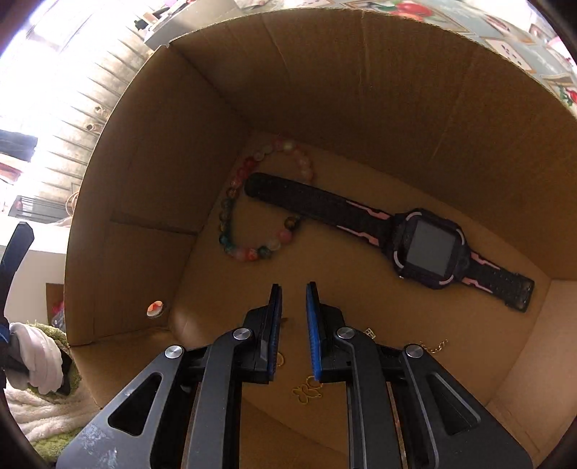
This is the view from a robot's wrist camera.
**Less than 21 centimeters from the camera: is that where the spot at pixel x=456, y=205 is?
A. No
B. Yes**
B. Yes

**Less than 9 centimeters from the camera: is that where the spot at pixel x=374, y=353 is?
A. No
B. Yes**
B. Yes

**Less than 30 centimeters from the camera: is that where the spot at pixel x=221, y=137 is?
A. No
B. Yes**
B. Yes

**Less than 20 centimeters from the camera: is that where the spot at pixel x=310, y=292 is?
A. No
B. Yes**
B. Yes

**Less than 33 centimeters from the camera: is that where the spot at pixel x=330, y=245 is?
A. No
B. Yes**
B. Yes

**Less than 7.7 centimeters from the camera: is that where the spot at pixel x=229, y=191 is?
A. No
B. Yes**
A. No

